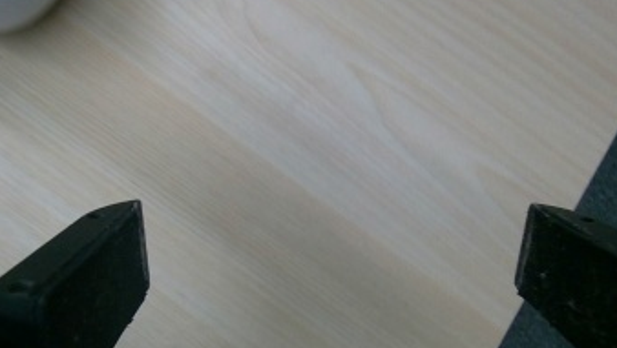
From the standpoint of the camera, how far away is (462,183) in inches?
8.39

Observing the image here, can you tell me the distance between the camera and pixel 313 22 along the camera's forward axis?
218 millimetres

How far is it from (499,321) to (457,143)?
9.5 centimetres

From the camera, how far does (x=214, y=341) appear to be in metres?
0.18

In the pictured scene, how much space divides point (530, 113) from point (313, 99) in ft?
0.40

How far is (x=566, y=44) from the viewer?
0.24m

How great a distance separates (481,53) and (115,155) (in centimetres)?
20.4

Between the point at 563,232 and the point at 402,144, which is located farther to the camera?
the point at 402,144

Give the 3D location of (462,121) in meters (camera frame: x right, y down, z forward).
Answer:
(0.084, -0.029, 0.220)

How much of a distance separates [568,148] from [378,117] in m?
0.11

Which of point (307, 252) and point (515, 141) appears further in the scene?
point (515, 141)

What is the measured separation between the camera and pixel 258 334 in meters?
0.19

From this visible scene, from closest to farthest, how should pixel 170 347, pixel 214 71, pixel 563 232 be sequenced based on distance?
1. pixel 563 232
2. pixel 170 347
3. pixel 214 71

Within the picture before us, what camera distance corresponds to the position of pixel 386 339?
0.19m

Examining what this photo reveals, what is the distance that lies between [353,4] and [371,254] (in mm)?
136

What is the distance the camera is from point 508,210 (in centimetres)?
21.4

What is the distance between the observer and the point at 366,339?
0.19 metres

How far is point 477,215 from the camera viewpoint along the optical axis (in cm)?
21.1

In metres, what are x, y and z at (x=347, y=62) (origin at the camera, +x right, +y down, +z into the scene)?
(0.021, -0.060, 0.217)

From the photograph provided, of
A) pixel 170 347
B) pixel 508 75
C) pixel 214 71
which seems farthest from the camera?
pixel 508 75

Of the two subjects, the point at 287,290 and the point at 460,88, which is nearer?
the point at 287,290

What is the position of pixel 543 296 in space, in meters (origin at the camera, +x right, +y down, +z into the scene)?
(0.051, 0.027, 0.086)
